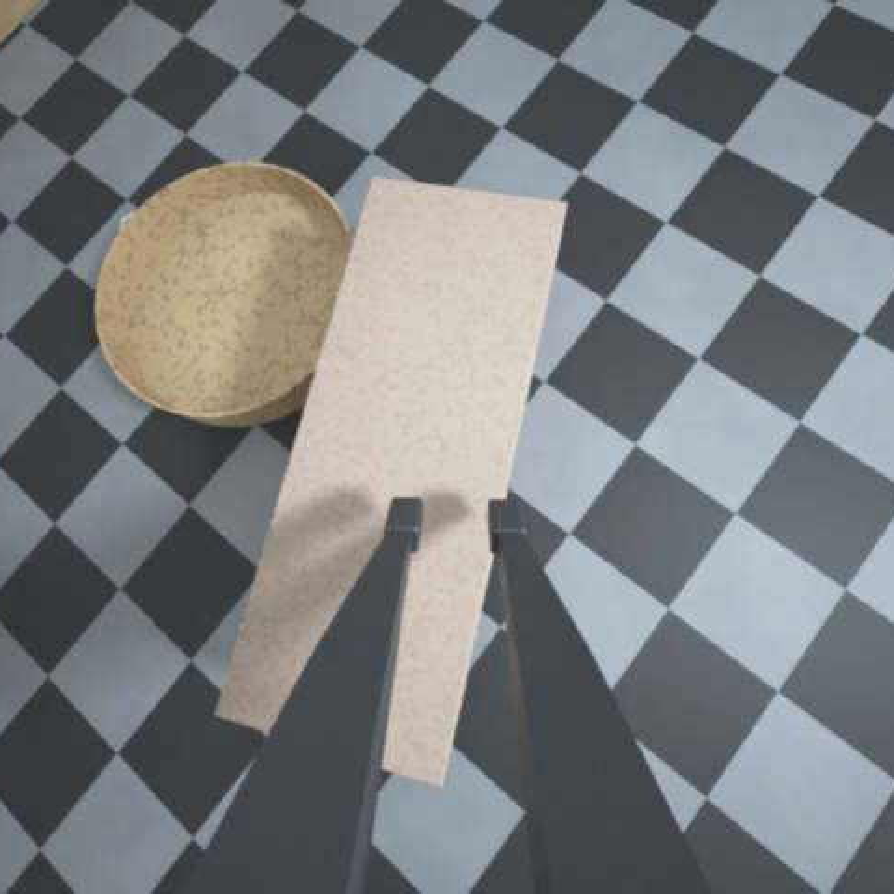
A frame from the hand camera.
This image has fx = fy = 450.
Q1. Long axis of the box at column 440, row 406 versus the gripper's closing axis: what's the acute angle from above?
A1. 78 deg.

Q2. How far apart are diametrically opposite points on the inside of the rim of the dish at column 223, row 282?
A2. 13.4 cm.

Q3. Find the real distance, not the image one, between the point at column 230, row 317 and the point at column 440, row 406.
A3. 15.6 cm.

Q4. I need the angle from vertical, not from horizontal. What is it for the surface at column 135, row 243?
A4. 0 deg.

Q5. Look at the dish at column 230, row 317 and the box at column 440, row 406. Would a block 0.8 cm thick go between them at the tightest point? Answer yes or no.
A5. Yes.

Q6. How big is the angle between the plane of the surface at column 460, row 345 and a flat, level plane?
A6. 0 deg.

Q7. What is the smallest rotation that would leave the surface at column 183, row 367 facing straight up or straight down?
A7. 0 deg.

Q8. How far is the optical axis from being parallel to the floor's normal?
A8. 12 deg.

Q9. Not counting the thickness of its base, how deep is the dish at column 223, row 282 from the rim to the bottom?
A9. 2.0 cm.

